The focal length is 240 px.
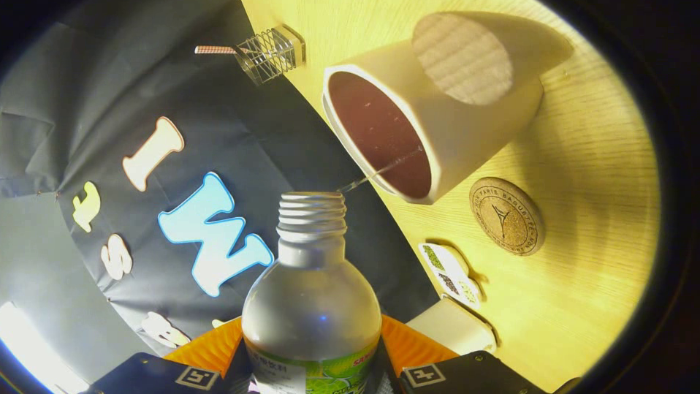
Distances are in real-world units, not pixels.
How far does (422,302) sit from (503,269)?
49.0 centimetres

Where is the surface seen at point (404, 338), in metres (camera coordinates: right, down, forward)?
(0.030, 0.078, 0.097)

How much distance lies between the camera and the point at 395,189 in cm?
11.2

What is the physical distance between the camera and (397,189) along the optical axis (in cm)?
11.1

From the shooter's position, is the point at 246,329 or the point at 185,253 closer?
the point at 246,329

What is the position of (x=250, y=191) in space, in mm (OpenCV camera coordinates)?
(-259, -19, 593)

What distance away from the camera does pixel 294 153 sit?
1.976ft

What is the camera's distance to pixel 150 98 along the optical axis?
566 mm

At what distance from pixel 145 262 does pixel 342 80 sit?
892 millimetres

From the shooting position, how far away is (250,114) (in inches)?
23.41

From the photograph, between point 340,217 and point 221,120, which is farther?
point 221,120

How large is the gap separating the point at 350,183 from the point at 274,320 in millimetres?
543

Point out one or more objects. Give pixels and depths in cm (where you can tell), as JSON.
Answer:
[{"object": "cup", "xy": [423, 121], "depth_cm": 6.4}, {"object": "small wire rack", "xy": [269, 55]}, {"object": "pale box", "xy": [455, 326], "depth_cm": 34.5}, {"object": "round cork coaster", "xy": [507, 216], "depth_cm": 17.3}, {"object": "wooden table", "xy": [591, 164]}, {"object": "small patterned card", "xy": [449, 274], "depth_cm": 34.7}]

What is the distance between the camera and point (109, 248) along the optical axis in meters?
0.554

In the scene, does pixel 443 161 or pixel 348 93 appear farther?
pixel 348 93

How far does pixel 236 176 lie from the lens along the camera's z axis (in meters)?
0.590

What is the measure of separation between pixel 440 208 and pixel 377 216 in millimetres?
332

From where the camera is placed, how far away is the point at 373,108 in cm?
11.9
